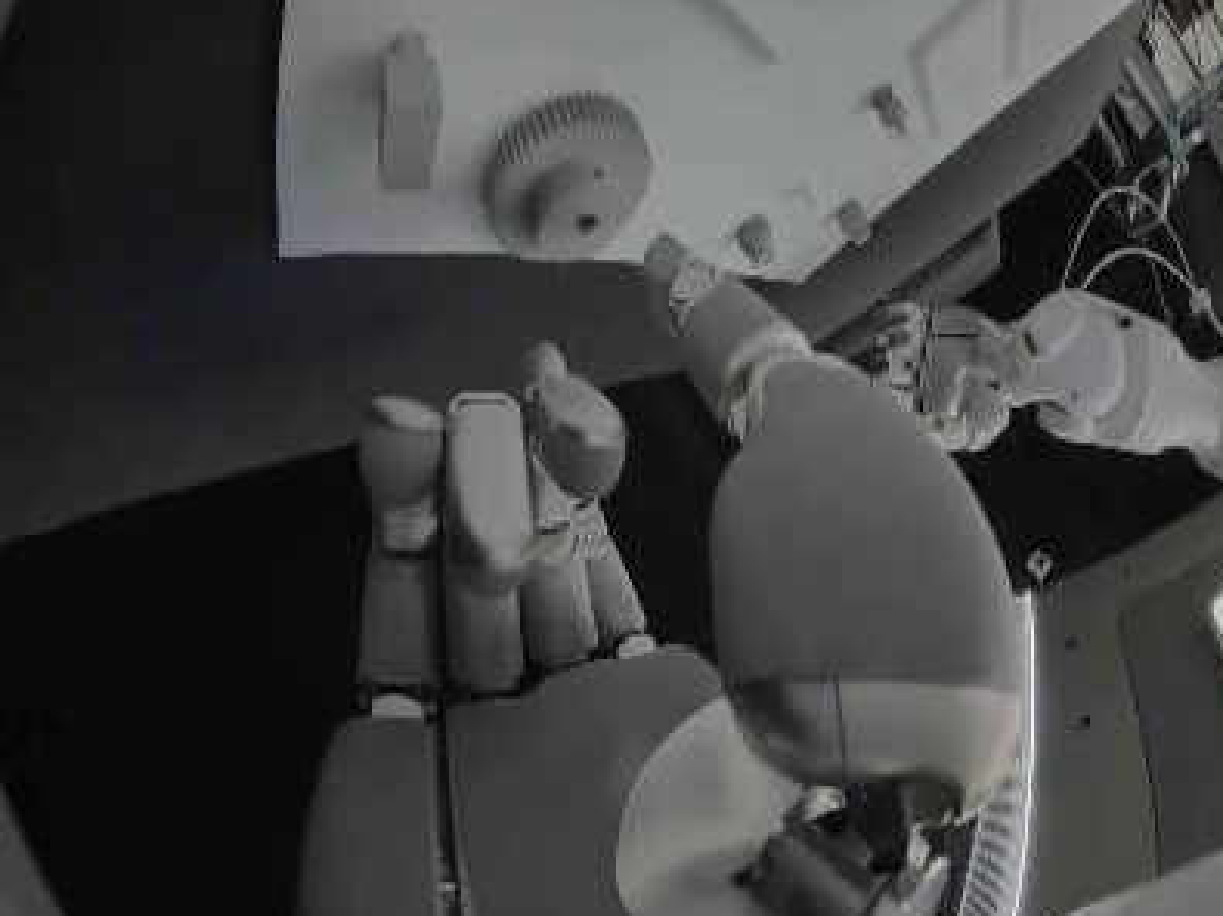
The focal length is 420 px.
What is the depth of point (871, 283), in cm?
57.2
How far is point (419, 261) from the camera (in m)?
0.156
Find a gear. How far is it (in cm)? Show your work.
Pixel: (568, 168)
Opposite edges: (501, 241), (630, 112)
Size in pixels = √((630 - 501)² + (241 - 112)²) = 182 px
True size ≈ 5.8 cm
Distance from the camera = focal length · true size / size in pixels = 420 · 5.8 / 182 = 13.4 cm
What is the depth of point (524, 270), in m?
0.199
